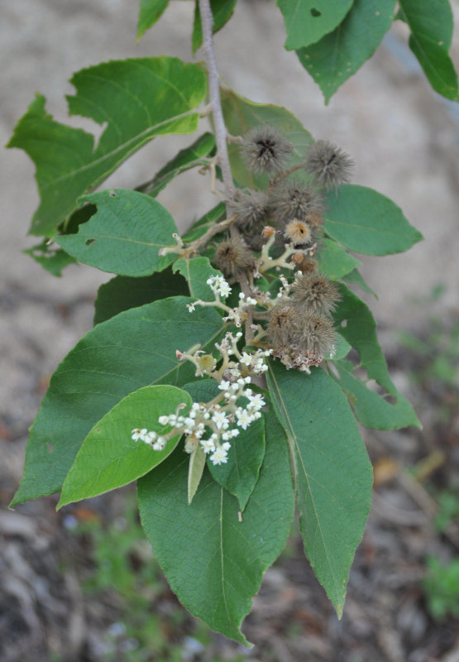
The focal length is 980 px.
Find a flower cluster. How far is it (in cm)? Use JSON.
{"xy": [209, 421], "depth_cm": 33.6}
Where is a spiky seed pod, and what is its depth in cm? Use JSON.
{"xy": [265, 150], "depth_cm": 41.7}
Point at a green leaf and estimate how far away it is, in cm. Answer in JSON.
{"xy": [325, 472], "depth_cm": 35.2}
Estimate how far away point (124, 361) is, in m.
0.361
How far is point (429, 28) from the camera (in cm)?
47.3
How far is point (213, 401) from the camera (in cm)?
33.9
